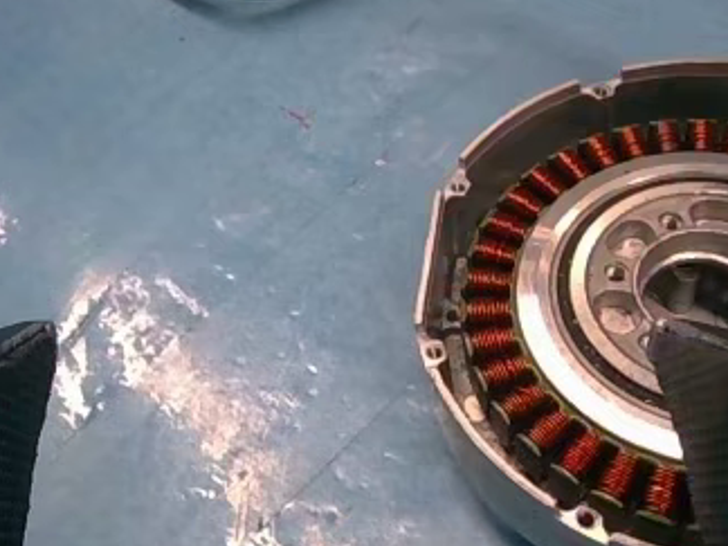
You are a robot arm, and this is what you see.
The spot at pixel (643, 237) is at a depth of 17 centimetres.
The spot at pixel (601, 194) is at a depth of 17 centimetres.
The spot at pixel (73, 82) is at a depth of 26 centimetres.
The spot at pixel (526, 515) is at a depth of 15 centimetres.
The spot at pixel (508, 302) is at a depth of 17 centimetres.
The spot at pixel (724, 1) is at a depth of 23 centimetres.
